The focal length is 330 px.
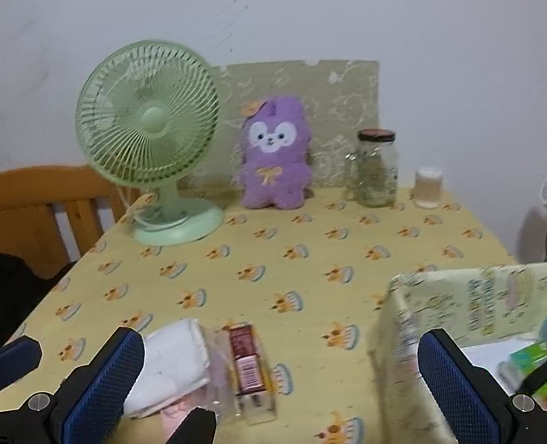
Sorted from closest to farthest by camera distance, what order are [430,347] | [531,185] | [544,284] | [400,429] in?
[430,347]
[400,429]
[544,284]
[531,185]

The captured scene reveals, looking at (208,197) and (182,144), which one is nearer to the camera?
(182,144)

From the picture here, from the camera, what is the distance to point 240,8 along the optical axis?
57.8cm

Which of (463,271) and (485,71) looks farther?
(485,71)

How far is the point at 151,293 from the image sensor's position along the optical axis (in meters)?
0.411

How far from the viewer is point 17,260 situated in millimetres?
693

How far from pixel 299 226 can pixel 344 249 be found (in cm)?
10.6

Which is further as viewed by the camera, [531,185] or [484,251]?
[531,185]

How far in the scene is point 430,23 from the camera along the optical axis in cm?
55.2

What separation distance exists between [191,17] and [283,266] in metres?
0.544

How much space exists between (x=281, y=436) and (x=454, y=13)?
793 mm

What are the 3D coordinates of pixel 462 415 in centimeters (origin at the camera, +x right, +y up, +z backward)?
(5.2, -5.3, -7.0)

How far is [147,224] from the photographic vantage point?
20.76 inches

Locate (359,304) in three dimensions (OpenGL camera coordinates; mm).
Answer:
(99, -94, -364)

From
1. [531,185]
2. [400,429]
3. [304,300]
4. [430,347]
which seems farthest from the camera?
[531,185]

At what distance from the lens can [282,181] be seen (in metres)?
0.607

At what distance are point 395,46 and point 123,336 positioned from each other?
0.700m

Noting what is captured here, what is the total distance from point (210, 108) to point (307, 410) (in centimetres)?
40.9

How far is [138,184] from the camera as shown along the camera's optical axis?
0.464 metres

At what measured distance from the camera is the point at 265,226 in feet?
1.875

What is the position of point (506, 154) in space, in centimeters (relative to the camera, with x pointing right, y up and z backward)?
(55.9, 17.0, -64.7)

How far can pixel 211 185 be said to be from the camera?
746 millimetres

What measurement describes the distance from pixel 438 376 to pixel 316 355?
0.228 meters
